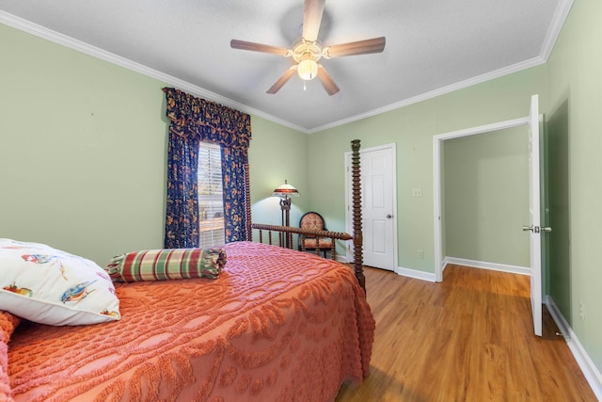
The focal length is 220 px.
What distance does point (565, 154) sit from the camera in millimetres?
1795

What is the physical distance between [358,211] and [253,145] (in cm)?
229

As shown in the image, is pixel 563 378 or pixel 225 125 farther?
pixel 225 125

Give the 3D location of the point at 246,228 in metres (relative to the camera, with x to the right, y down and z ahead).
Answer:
(-0.75, 0.38, 3.08)

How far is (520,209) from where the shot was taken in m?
3.27

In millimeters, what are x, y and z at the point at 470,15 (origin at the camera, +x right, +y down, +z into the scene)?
(1312, -1432, 1726)

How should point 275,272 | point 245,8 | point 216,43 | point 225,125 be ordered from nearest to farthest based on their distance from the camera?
1. point 275,272
2. point 245,8
3. point 216,43
4. point 225,125

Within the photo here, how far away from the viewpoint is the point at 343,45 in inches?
64.7

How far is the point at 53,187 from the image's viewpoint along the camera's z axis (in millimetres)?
1876

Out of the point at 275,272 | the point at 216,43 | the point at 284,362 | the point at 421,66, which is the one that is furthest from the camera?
the point at 421,66

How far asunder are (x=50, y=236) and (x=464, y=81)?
449cm

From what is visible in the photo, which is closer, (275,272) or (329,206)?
(275,272)

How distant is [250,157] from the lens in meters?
3.37

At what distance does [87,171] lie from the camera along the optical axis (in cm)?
204

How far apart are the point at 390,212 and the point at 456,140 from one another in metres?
1.69

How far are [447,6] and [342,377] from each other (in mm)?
2649

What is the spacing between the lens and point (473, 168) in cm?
361

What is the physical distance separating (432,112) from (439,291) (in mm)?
2293

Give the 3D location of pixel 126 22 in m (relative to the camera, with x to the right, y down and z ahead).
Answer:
(-1.38, -1.42, 1.77)

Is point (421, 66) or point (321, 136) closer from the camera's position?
point (421, 66)

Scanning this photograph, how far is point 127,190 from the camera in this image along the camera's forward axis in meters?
2.26

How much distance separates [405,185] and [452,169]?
47.8 inches

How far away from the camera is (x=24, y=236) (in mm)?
1765
